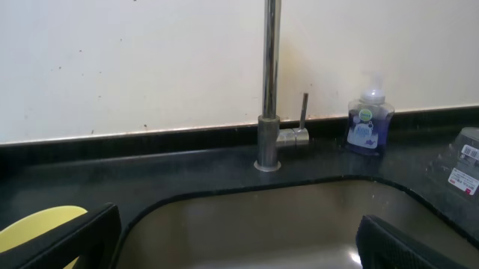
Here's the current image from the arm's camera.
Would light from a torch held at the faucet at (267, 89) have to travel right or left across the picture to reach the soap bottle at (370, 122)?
right
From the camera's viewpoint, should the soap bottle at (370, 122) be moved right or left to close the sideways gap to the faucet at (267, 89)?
left
